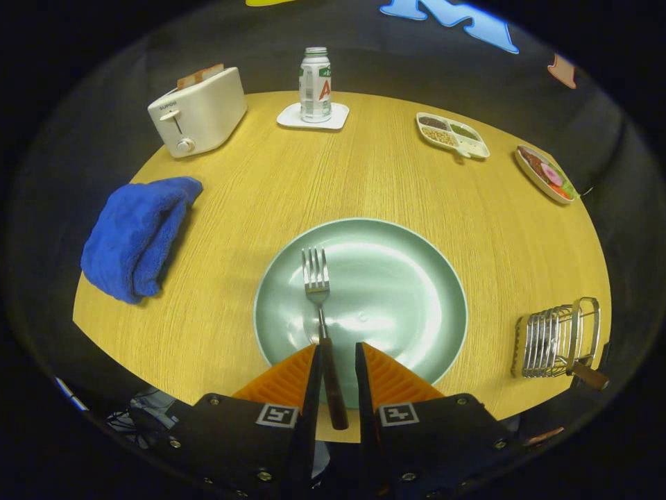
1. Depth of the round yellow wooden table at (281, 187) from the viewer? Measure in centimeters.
29 centimeters
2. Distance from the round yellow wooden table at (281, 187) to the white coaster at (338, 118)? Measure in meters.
0.23 meters
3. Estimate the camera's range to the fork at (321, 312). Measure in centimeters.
20 centimeters
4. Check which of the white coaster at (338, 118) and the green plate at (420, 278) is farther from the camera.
The white coaster
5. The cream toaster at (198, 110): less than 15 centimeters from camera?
No
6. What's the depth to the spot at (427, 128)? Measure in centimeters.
36 centimeters
